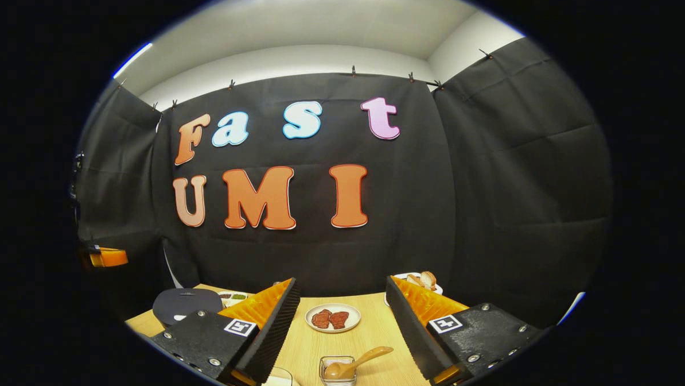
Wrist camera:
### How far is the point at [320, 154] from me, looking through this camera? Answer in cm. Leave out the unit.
82.1

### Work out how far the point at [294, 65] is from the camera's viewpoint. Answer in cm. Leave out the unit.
89.4

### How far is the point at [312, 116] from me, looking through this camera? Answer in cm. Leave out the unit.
82.8

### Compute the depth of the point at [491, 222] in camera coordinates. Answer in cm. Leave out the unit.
60.5

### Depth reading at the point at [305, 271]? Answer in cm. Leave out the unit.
79.2

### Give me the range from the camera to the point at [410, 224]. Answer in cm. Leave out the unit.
83.1

